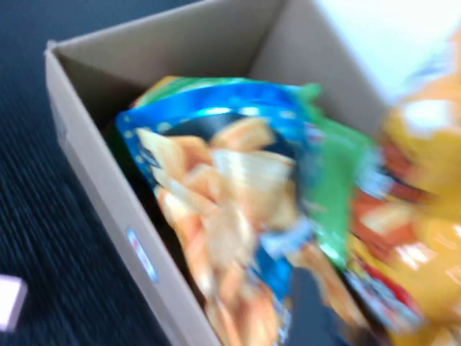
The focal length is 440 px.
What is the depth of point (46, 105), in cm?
39.6
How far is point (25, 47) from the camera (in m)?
0.411
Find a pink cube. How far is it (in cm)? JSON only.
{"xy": [13, 288], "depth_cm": 33.7}
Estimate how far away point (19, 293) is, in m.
0.338
